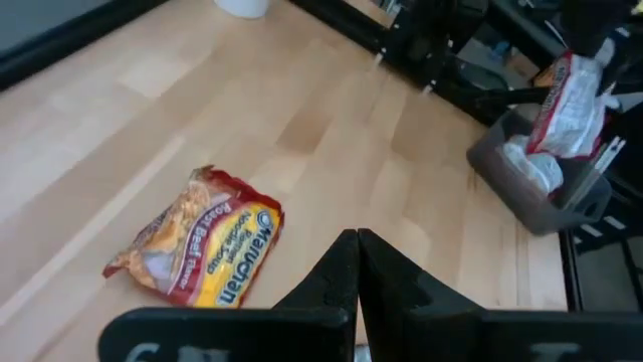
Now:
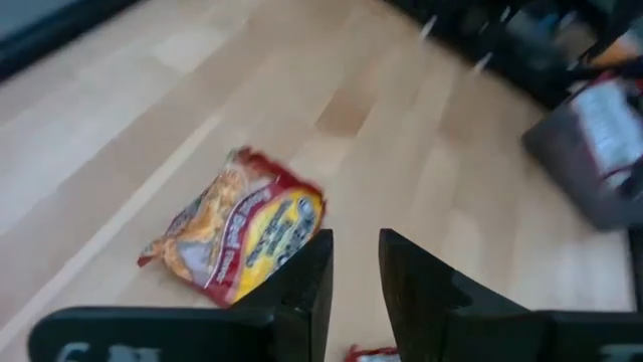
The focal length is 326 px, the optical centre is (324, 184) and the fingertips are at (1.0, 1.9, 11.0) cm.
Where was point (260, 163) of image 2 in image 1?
[222, 179]
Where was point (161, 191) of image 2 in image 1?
[126, 207]
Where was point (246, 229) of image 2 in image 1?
[207, 239]
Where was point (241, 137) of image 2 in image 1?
[204, 158]
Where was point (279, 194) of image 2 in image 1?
[239, 207]
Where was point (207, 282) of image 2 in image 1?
[170, 289]
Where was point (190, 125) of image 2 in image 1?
[155, 146]
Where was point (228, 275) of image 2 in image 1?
[190, 281]
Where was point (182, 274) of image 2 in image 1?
[146, 282]
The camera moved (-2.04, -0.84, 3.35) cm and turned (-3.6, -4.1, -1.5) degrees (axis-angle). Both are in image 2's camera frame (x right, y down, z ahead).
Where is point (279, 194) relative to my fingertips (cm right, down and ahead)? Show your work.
In image 1: (239, 207)
Lens distortion: small
Corrected for the turn = (239, 207) rotated by (3.6, 4.1, 1.5) degrees = (263, 184)
Parallax in x = 263 - 279 = -16 px
Pixels from centre = 263 - 324 = -61 px
Depth = (focal length * move right - pixels from centre * move ahead) / parallax = (326 * (-2.04) - (-61) * 3.35) / (-16) = (-665.04 - (-204.35)) / (-16) = -460.69 / (-16) = 28.8 cm
Right of the camera = (x - centre x) * depth / focal length = (279 - 324) * 28.8 / 326 = -4.0 cm
Down from the camera = (y - centre y) * depth / focal length = (194 - 184) * 28.8 / 326 = 0.9 cm
Offset = (right, down, depth) - fingertips = (-4.0, 0.9, 28.8) - (1.0, 1.9, 11.0) = (-5.0, -1.0, 17.8) cm
Is that point where the fingertips would close? no
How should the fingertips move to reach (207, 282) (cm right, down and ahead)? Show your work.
In image 1: (170, 289)
Lens distortion: small
Corrected for the turn = (170, 289) rotated by (3.6, 4.1, 1.5) degrees = (198, 260)
Parallax in y = 260 - 282 = -22 px
Pixels from centre = 260 - 184 = 76 px
Depth = (focal length * move down - pixels from centre * move ahead) / parallax = (326 * (-0.84) - 76 * 3.35) / (-22) = (-273.84 - 254.6) / (-22) = -528.44 / (-22) = 24.0 cm
Right of the camera = (x - centre x) * depth / focal length = (207 - 324) * 24.0 / 326 = -8.6 cm
Down from the camera = (y - centre y) * depth / focal length = (282 - 184) * 24.0 / 326 = 7.2 cm
Offset = (right, down, depth) - fingertips = (-8.6, 7.2, 24.0) - (1.0, 1.9, 11.0) = (-9.6, 5.3, 13.0) cm
Is that point where the fingertips would close? no
